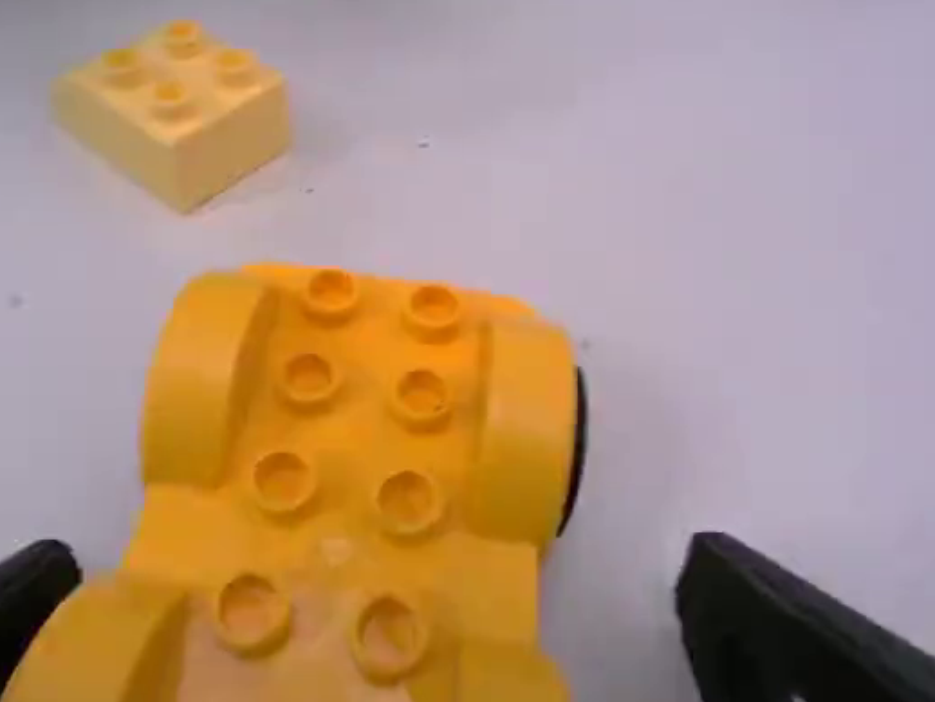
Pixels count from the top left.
> To stretch a string straight from the camera to one object, which needs the shorter string, the paler yellow block at [181, 109] or the yellow wheeled block at [358, 439]?
The yellow wheeled block.
> Rotate the picture 270 degrees clockwise. Does the yellow wheeled block at [358, 439] end up below or above the paler yellow block at [181, 109]?
Above.
> After flipping this image so left swaps with right, is the paler yellow block at [181, 109] on the left or right?
Right.
> With one ping from a sonar on the camera, would it pick up the echo off the yellow wheeled block at [358, 439] before the one off the paler yellow block at [181, 109]?
Yes.
> When a scanner sweeps this picture from top to bottom, does it reach the yellow wheeled block at [358, 439] later than the paler yellow block at [181, 109]?
Yes.
